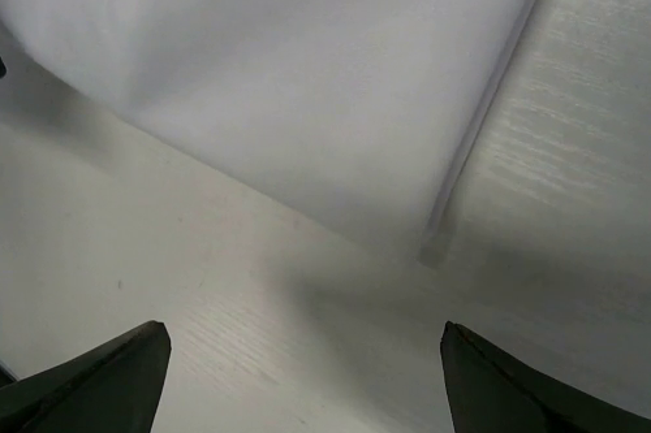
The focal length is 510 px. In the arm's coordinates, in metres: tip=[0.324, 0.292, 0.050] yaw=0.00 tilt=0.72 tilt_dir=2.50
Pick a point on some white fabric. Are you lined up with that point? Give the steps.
White fabric: pixel (327, 81)
Where the gripper would land if lowered straight down: (364, 291)
Gap right in the image ≈ -0.014 m
Gap up in the image ≈ 0.067 m
Image right, in the arm's axes = (cos(yaw), sin(yaw)) = (cos(0.00), sin(0.00)) = (1.000, 0.000)
Image up, in the arm's axes = (-sin(yaw), cos(yaw)) = (0.000, 1.000)
Move = gap right × image right + gap up × image up = -0.014 × (1.000, 0.000) + 0.067 × (0.000, 1.000) = (-0.014, 0.067) m
Target = tip + move = (0.324, 0.292) + (-0.014, 0.067) = (0.310, 0.359) m
Length of the move = √((-0.014)² + 0.067²) = 0.068 m
Lined up (within 0.02 m)? 0.068 ≥ 0.02, so no
